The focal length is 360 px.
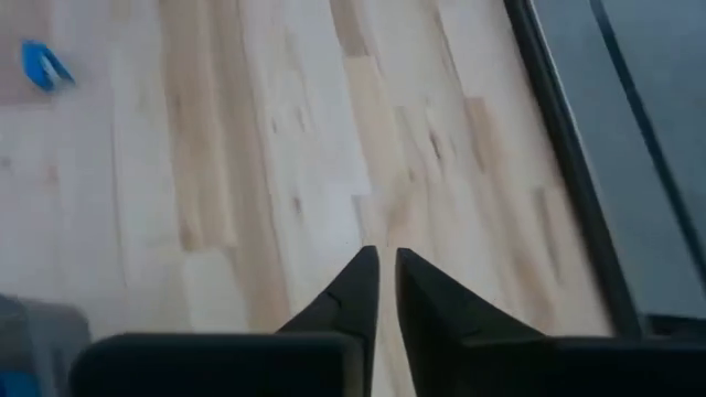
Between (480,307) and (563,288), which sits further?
(563,288)

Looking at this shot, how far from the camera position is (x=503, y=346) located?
0.04 meters

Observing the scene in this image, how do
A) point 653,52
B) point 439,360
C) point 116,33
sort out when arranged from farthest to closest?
point 653,52 > point 116,33 > point 439,360

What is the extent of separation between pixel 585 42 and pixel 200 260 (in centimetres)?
206.4

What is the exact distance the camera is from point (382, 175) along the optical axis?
35.8 cm

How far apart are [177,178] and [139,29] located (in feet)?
0.50

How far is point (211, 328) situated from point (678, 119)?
229.1cm

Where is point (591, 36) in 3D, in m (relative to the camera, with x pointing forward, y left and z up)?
(1.744, -1.169, 0.797)

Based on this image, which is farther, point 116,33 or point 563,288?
point 563,288

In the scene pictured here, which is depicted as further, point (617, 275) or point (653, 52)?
point (653, 52)

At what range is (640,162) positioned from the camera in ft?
5.30

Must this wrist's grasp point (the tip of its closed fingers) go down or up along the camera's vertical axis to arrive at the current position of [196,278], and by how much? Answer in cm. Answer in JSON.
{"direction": "down", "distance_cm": 4.7}

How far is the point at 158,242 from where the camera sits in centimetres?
29.8

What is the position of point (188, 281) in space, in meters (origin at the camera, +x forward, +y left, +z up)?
(0.296, 0.137, -0.068)

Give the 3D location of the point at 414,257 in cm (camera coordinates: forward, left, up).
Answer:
(9.3, -1.6, -1.5)

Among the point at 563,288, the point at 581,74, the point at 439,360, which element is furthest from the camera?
the point at 581,74

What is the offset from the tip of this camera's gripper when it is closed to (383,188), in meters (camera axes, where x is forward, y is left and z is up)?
(0.246, -0.019, 0.030)

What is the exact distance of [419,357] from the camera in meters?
0.08

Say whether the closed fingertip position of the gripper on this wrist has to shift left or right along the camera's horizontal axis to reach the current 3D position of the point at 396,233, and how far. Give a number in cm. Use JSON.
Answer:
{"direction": "right", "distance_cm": 3.1}

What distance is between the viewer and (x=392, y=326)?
12.79 inches

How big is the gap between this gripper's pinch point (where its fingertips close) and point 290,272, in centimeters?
22.2

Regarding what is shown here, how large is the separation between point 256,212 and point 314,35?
19.9 cm

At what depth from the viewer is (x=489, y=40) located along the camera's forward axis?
43.2cm

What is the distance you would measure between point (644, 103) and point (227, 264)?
213.2cm

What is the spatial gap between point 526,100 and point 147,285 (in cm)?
43.7

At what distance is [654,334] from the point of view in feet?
1.24

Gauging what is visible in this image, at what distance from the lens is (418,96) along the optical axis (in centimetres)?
39.0
